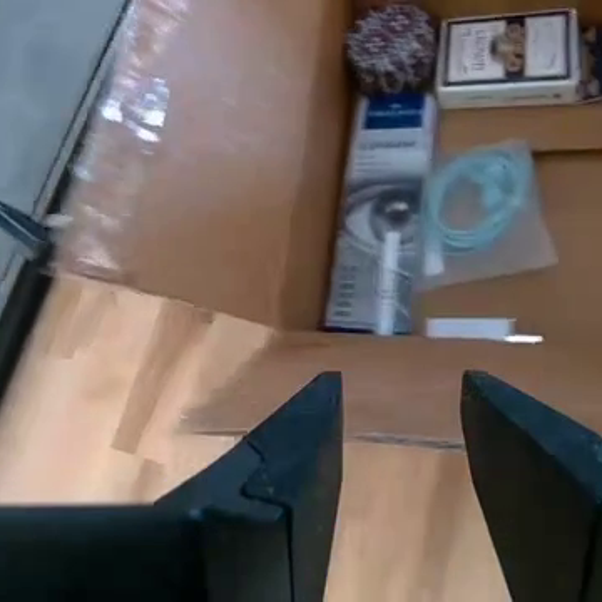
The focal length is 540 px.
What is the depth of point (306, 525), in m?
0.066
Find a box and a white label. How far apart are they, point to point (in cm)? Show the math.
Box: pixel (393, 127), depth ~ 36.1 cm
White label: pixel (475, 66), depth ~ 35.7 cm
Difference across the image ~ 6.7 cm
Depth difference = 36.1 - 35.7 = 0.4 cm
Total distance = sqrt(difference across the image**2 + depth difference**2) = sqrt(6.7**2 + 0.4**2) = 6.7 cm
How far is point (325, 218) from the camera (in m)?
0.341
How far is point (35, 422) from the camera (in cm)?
39.2
